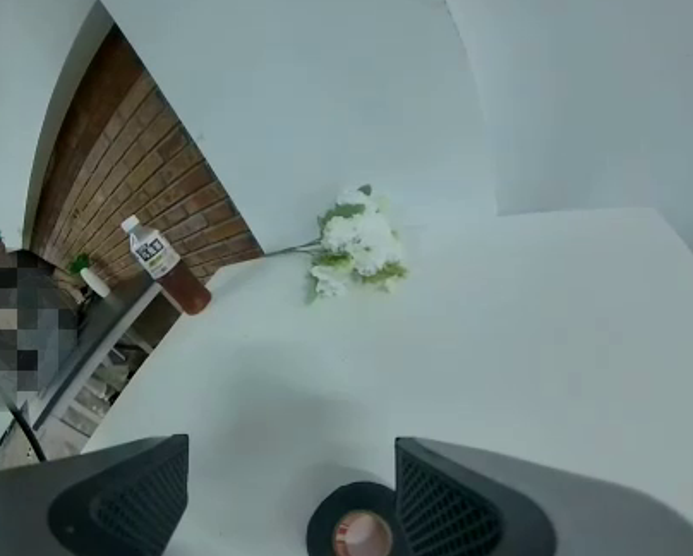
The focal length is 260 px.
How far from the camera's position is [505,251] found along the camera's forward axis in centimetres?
28.6

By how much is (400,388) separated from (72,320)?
1.44 m

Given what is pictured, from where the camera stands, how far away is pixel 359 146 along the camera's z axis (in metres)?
0.33

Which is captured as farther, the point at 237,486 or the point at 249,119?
the point at 249,119

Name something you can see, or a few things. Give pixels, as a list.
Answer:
- white desk [568,326]

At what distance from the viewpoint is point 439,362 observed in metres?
0.21

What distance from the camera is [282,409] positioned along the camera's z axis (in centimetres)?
22.8

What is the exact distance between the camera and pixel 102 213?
72.2cm

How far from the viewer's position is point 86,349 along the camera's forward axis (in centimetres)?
59.1

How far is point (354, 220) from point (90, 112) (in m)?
0.81

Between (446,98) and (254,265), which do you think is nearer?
(446,98)

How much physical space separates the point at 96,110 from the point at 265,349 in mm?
805

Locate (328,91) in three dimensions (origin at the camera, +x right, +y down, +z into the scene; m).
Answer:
(-0.013, -0.225, 0.289)

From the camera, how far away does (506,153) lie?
1.112ft

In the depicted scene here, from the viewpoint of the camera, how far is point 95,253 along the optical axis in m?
0.91

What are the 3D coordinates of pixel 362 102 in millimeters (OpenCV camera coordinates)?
(26, -209, 292)

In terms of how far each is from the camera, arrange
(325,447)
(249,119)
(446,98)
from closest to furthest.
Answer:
(325,447), (446,98), (249,119)

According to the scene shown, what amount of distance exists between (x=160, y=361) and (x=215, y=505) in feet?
0.94
